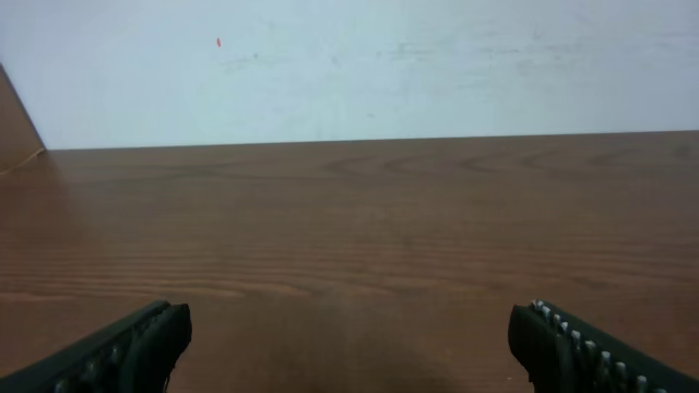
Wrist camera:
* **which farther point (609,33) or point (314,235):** point (609,33)
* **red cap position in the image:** not in the image
